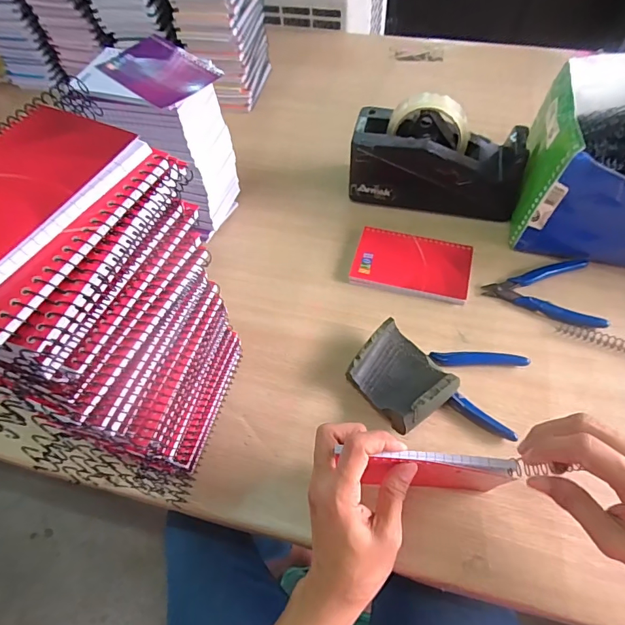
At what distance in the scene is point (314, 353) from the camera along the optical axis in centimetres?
44.9

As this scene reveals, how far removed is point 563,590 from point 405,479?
15.5 cm

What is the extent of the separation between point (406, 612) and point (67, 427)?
0.430 m

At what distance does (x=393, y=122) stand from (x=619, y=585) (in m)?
0.486

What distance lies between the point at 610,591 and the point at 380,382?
23.5cm

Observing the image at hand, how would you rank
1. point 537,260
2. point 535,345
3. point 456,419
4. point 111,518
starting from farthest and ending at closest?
point 111,518, point 537,260, point 535,345, point 456,419

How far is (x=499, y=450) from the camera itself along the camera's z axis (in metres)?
0.384

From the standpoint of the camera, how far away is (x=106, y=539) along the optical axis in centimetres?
129.5

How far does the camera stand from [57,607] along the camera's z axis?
1087 millimetres

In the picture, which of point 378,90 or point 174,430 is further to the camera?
point 378,90

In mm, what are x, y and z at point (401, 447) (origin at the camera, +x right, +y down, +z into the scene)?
(64, 98, 310)

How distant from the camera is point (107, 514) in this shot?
1.267 meters

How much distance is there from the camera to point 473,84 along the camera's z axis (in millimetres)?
701

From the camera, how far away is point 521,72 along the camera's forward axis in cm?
71.5

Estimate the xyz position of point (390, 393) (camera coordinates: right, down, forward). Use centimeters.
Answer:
(7.2, 7.5, 39.4)

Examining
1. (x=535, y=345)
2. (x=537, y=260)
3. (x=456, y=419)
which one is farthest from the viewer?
(x=537, y=260)

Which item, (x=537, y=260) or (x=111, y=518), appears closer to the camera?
(x=537, y=260)

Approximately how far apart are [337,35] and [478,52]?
10.43 inches

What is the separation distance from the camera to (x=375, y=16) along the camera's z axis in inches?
38.85

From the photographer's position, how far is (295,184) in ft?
2.012

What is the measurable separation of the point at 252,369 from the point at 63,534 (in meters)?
1.247

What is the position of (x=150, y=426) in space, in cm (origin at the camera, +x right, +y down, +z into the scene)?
(-11.3, 7.9, 29.6)
